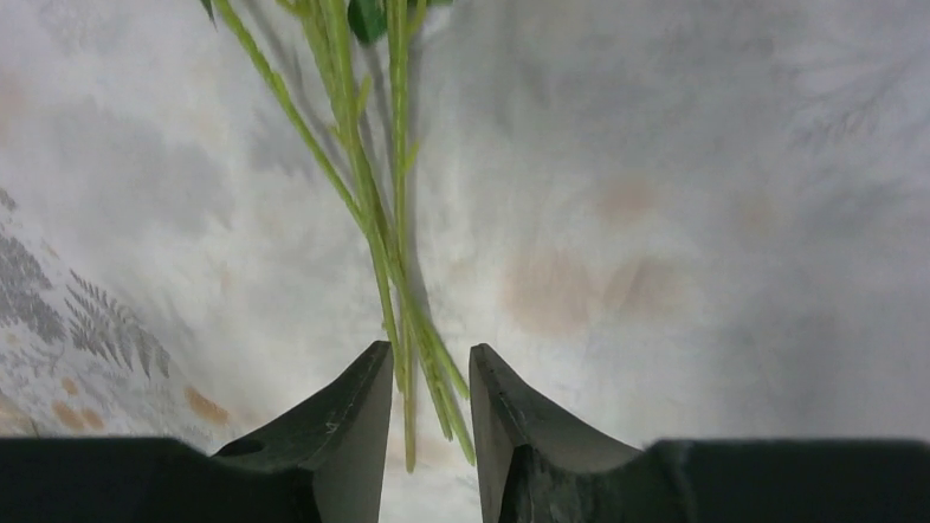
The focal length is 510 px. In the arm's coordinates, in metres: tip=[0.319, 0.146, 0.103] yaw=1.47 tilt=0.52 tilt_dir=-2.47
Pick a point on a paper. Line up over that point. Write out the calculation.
Paper: at (670, 189)
Spot straight below the gripper: (514, 228)
Offset right in the image ≈ 0.061 m
Offset up in the image ≈ 0.024 m
Image right, in the arm's axes = (cos(yaw), sin(yaw)) = (cos(1.47), sin(1.47)) = (0.101, 0.995)
Image up, in the arm's axes = (-sin(yaw), cos(yaw)) = (-0.995, 0.101)
Move = offset right * image right + offset up * image up = 0.061 * (0.101, 0.995) + 0.024 * (-0.995, 0.101) = (-0.018, 0.063) m
Target = tip + move = (0.319, 0.146) + (-0.018, 0.063) = (0.301, 0.209) m
Length of the move = sqrt((-0.018)^2 + 0.063^2) = 0.066 m
Lined up before moving (within 0.02 m)? 0.066 >= 0.02, so no
